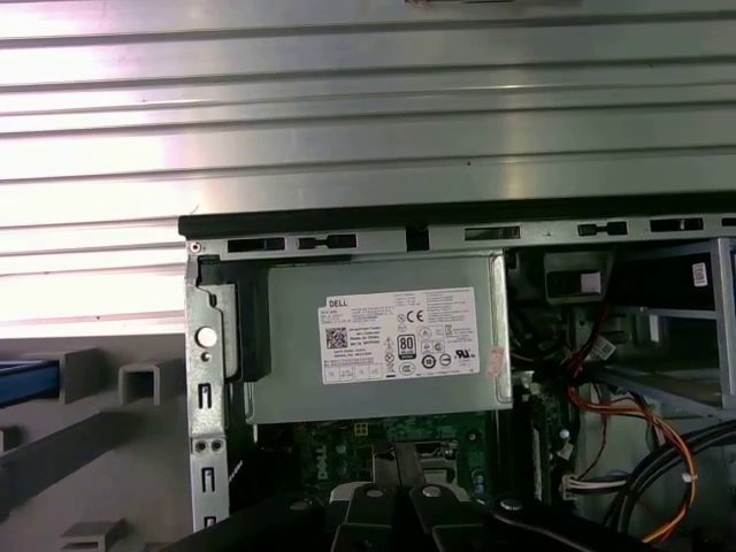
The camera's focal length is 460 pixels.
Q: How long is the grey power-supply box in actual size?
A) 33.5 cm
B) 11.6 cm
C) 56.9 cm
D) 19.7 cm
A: B
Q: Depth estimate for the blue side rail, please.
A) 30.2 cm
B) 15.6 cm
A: A
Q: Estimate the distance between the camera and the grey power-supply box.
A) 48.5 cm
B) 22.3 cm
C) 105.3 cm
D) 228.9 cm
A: B
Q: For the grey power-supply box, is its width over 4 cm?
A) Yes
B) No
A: A
